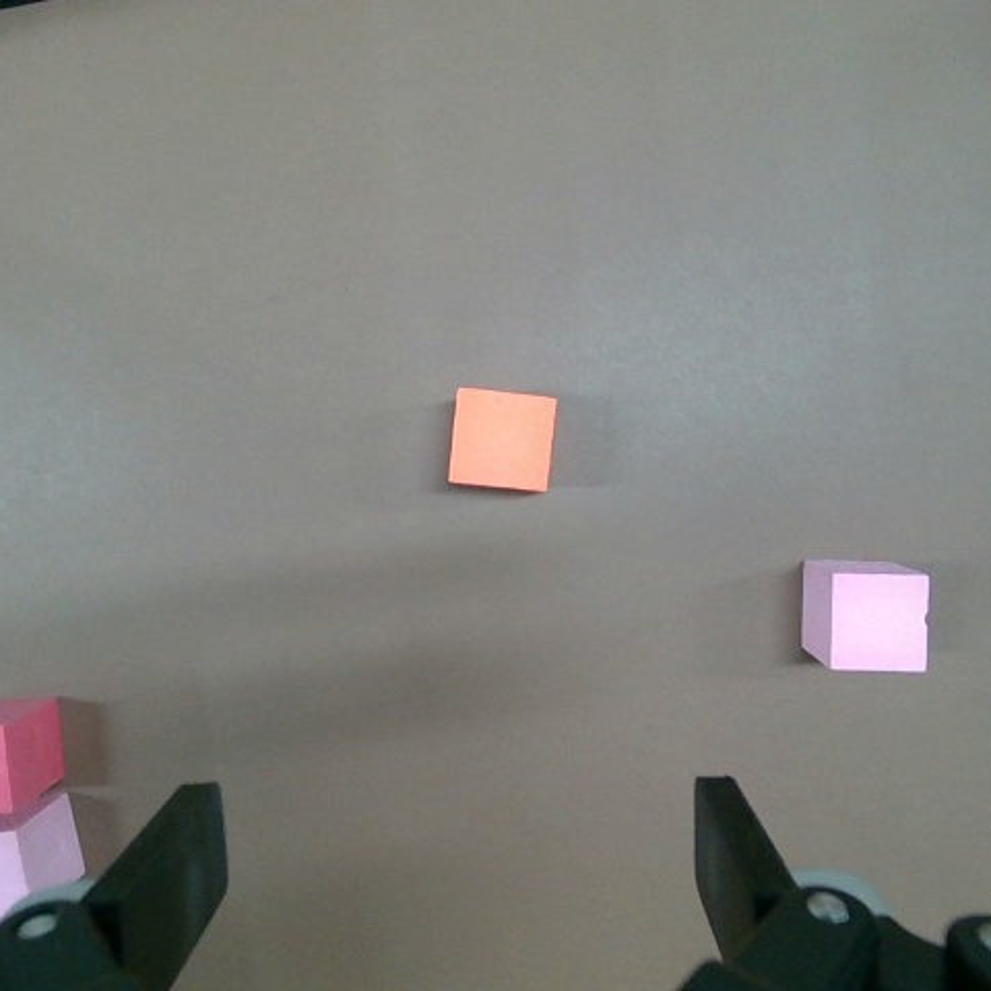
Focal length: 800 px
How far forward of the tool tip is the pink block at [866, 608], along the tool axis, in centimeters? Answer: ~32 centimeters
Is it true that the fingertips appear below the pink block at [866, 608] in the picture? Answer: Yes
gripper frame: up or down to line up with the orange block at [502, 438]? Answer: Up
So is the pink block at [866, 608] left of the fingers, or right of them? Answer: Right
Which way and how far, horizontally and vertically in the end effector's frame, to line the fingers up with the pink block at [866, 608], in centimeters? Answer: 23 centimeters right; 5 centimeters down
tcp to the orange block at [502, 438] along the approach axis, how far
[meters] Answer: ~0.34 meters
